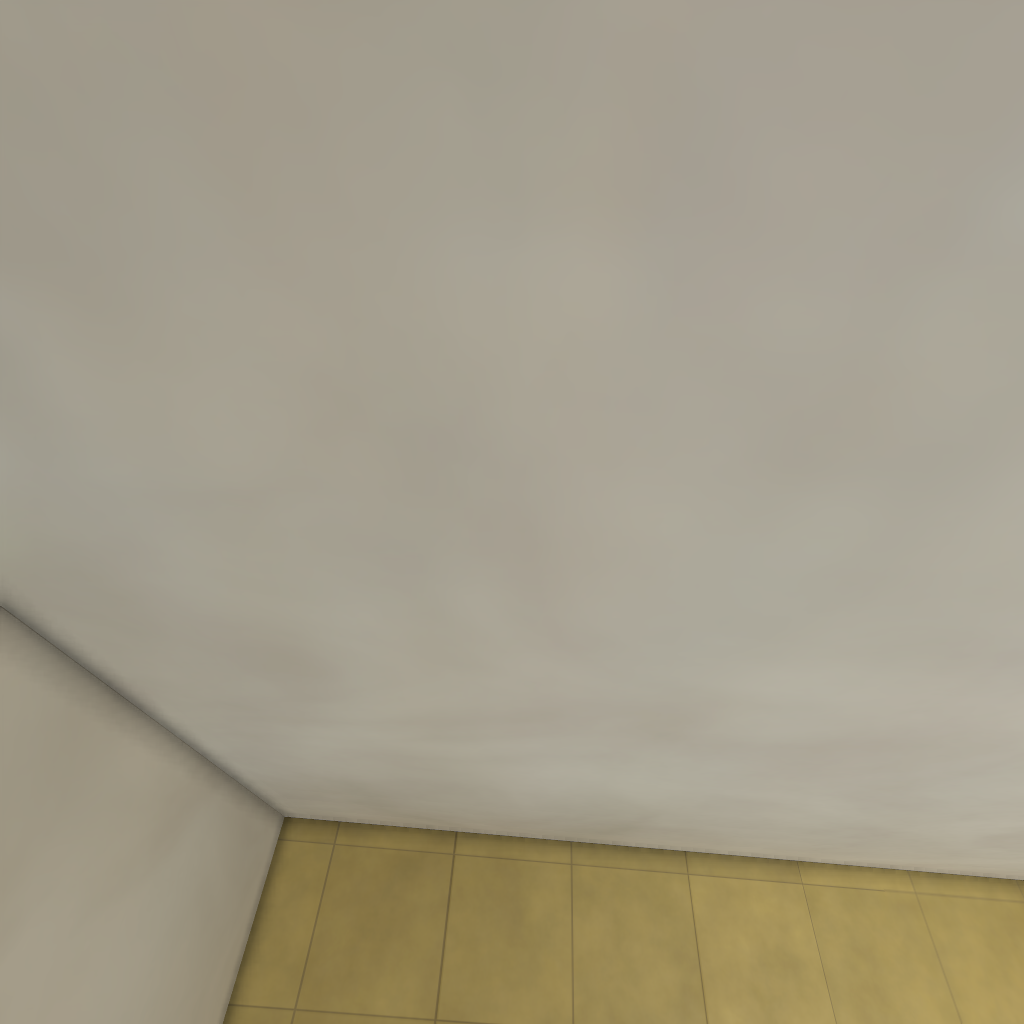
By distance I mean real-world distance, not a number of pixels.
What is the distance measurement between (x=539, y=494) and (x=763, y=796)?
836 mm

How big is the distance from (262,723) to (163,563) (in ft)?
1.344

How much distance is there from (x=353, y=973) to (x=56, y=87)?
1533 millimetres

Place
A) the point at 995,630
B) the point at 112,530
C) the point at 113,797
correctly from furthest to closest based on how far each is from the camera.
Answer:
the point at 113,797 → the point at 995,630 → the point at 112,530

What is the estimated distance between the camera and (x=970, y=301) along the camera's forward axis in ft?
0.707

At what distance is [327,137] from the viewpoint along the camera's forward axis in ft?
0.606

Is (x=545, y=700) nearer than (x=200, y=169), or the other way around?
(x=200, y=169)

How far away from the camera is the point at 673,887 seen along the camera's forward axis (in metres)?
1.304

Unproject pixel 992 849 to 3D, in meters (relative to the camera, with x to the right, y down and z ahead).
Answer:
(1.015, 0.713, 1.094)

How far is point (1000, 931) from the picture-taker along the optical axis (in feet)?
4.290

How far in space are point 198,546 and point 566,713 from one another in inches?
17.18

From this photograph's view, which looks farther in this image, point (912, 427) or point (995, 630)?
point (995, 630)

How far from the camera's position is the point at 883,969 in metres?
1.238

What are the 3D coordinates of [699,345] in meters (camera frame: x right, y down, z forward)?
(0.086, -0.077, 0.238)

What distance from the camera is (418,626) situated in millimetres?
471

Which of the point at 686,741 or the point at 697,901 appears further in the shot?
the point at 697,901

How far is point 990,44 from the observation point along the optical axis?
15.6cm

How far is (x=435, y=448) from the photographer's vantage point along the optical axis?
299 mm

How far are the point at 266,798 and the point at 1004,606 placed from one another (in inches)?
52.01

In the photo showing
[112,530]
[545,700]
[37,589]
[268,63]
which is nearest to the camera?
[268,63]

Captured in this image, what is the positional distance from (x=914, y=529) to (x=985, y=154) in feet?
0.726

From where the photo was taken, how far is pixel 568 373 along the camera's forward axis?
254mm

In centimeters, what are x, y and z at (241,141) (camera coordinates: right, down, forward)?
(-9.8, -13.4, 18.7)
